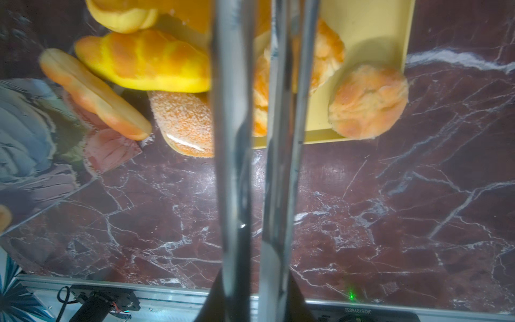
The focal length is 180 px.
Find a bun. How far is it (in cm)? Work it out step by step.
Position in the image: (367, 104)
Opposite edges: (337, 87), (399, 116)
Apparent size = √((399 − 337)² + (116 − 87)²) = 68 px
Real size ≈ 6.1 cm
Distance from the camera = focal length × real size / apparent size = 180 × 6.1 / 68 = 16.1 cm
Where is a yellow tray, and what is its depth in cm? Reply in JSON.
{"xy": [371, 24], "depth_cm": 16.5}
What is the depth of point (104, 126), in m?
0.227
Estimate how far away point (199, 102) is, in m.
0.183
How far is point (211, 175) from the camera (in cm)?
27.2
